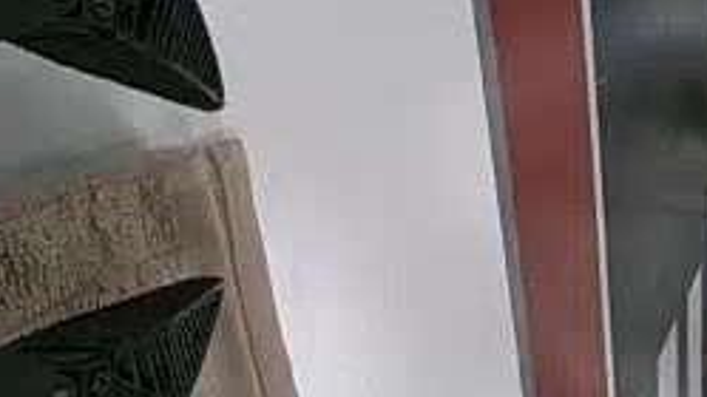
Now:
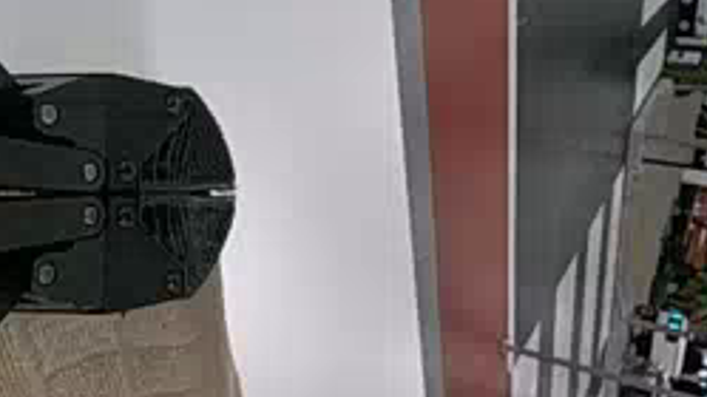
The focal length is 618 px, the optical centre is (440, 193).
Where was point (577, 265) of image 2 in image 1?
[678, 334]
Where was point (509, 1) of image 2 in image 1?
[586, 64]
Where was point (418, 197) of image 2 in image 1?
[506, 268]
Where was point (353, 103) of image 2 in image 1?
[442, 173]
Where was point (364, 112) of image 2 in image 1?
[455, 182]
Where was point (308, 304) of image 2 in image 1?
out of view
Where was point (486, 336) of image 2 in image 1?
out of view
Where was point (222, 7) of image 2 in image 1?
[293, 71]
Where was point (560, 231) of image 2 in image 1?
[657, 297]
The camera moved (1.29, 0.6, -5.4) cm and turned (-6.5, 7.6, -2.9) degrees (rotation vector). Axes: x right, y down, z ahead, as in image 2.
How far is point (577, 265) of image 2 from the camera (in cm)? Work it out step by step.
Same point in image 1: (678, 334)
Lens distortion: small
Without the rotation = (678, 334) rotated by (6.5, -7.6, 2.9) degrees = (579, 267)
Shift in x = 579 - 577 = 2 px, too small to triangulate
Depth by eye: about 526.9 cm
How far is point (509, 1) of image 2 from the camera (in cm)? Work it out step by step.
Same point in image 1: (586, 64)
Lens distortion: small
Without the rotation = (586, 64) rotated by (6.5, -7.6, 2.9) degrees = (513, -2)
Shift in x = 513 - 509 = 4 px, too small to triangulate
Depth by eye: about 284.5 cm
